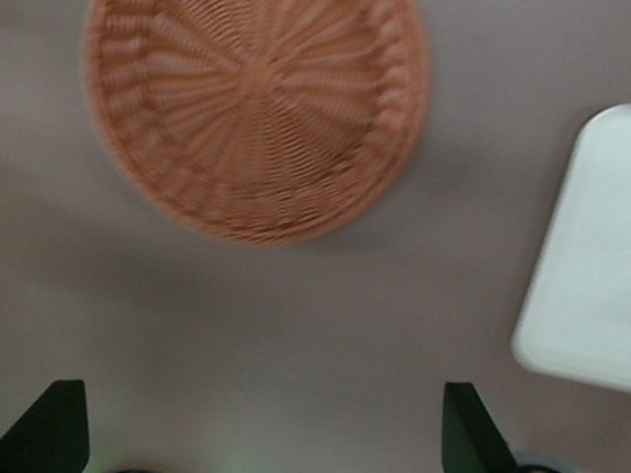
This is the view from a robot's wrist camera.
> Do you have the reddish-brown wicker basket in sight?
yes
